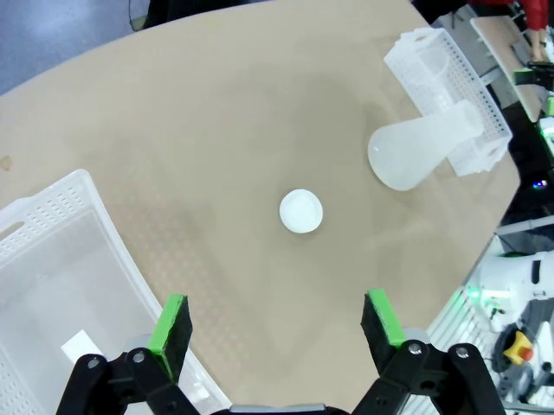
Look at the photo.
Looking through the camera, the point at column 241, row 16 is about 42.1 cm away.
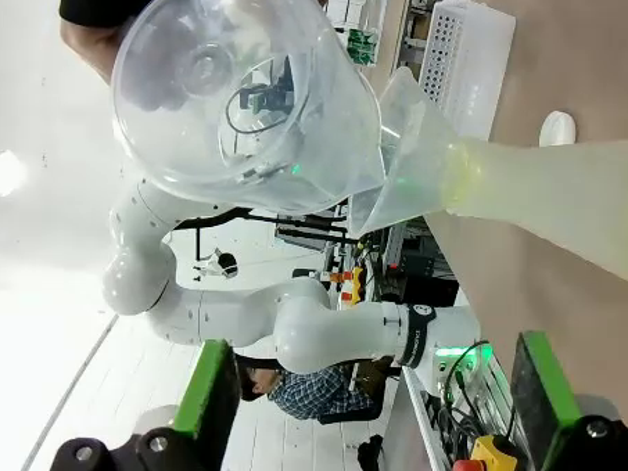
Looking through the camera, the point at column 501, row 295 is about 56.8 cm away.
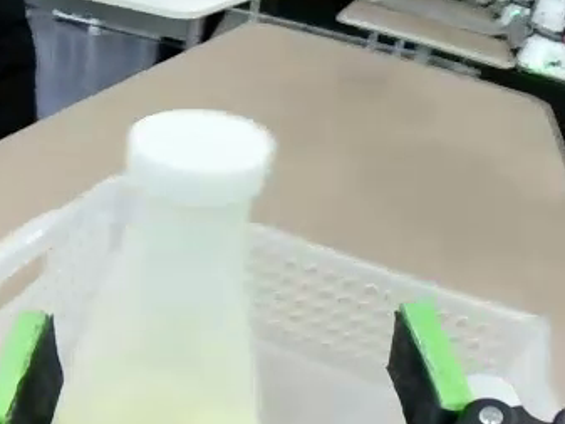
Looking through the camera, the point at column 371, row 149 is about 70.0 cm away.
